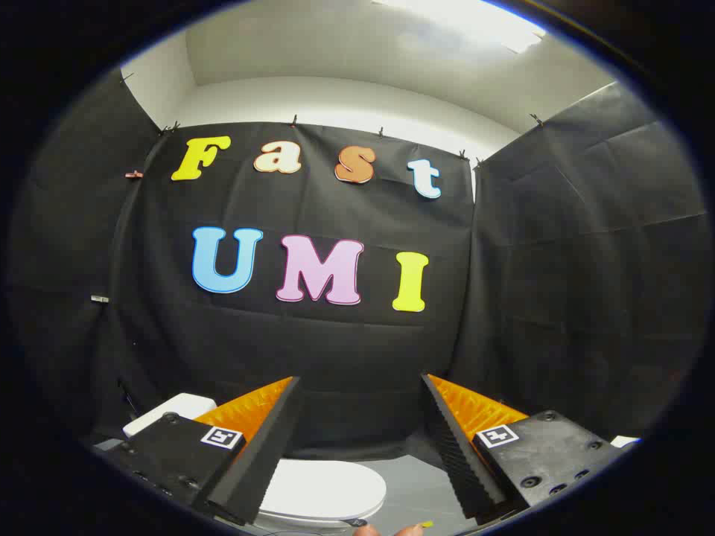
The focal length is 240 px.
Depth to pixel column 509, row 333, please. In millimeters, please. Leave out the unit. 847
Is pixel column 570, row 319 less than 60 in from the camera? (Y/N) Y
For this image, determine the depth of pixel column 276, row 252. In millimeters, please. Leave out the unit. 969
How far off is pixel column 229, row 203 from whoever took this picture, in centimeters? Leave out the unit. 95.1
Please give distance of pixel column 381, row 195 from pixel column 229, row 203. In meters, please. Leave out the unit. 0.713
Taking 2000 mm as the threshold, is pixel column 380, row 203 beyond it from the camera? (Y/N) N
